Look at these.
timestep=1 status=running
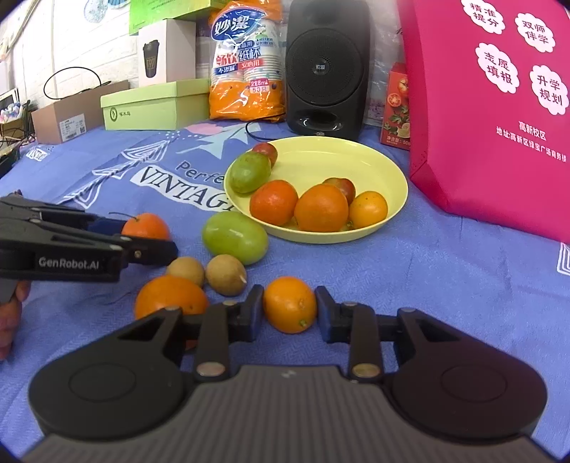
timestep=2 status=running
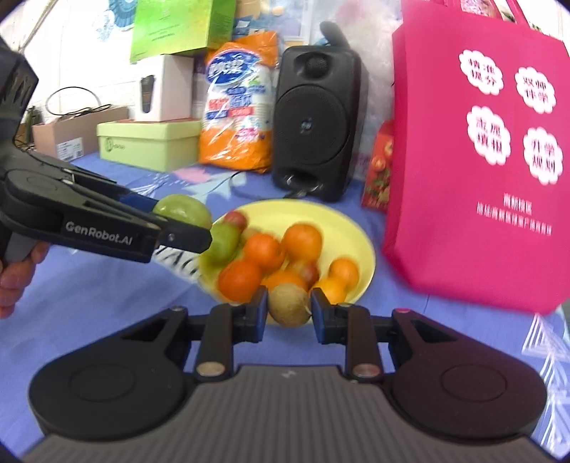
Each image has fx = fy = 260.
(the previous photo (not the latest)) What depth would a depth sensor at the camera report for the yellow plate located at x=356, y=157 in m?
approx. 0.309m
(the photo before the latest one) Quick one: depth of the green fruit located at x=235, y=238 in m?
approx. 0.173m
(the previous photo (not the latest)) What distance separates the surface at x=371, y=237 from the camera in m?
approx. 0.210m
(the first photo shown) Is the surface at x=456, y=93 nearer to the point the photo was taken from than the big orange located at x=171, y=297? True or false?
false
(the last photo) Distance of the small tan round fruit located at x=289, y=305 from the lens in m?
approx. 0.124m
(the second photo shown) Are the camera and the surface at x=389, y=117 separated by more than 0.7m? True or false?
false
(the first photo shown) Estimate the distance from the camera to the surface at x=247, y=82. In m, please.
approx. 0.414m
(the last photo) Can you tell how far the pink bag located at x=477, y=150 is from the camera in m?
approx. 0.225m
